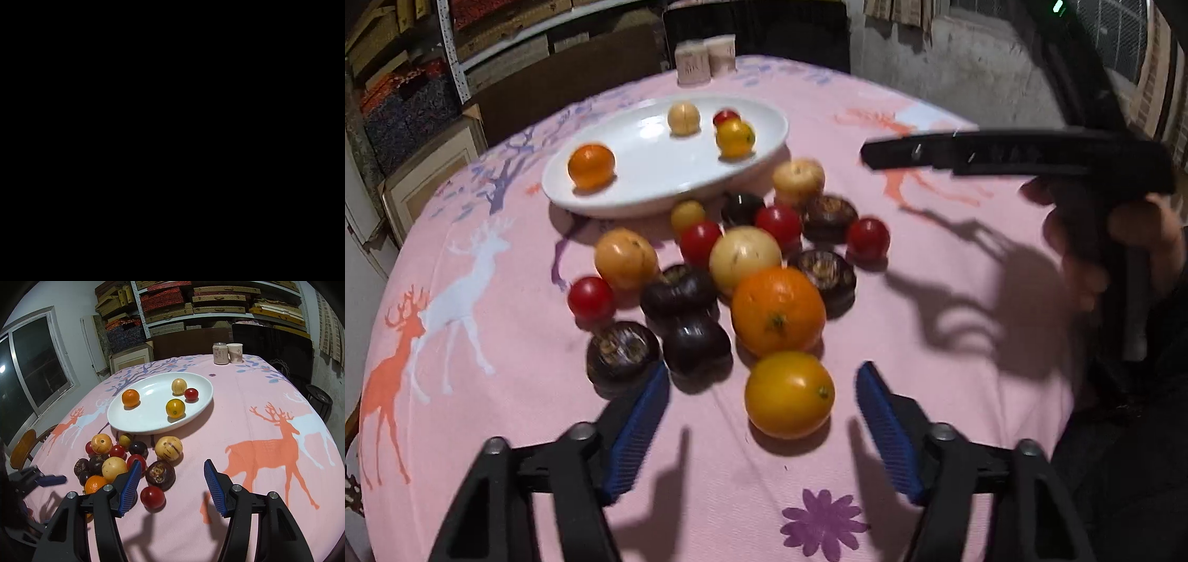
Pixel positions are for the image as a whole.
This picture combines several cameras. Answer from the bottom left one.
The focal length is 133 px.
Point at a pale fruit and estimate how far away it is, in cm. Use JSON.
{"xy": [178, 386], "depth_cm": 31.4}
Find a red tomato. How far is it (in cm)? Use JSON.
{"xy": [191, 394], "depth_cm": 28.4}
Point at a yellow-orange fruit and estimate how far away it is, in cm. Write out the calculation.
Location: (175, 408)
Edges: (165, 409), (185, 409)
Apparent size = 185 - 165 = 20 px
Physical size ≈ 3.6 cm
Depth = focal length * physical size / apparent size = 133 * 3.6 / 20 = 23.9 cm
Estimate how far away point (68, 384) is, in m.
1.114
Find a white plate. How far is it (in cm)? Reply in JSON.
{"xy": [200, 410], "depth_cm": 22.3}
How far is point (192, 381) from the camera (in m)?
0.349
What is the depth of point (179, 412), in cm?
23.2
